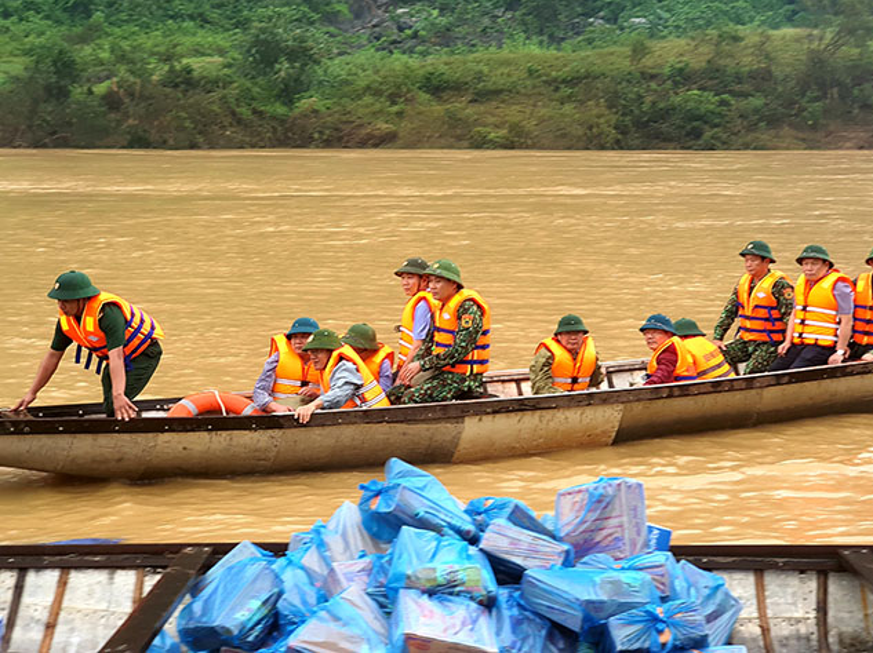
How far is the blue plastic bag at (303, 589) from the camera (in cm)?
396.5
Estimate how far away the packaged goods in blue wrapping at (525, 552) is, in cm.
393.8
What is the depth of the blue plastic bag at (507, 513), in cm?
412.1
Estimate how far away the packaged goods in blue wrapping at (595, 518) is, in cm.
417.2
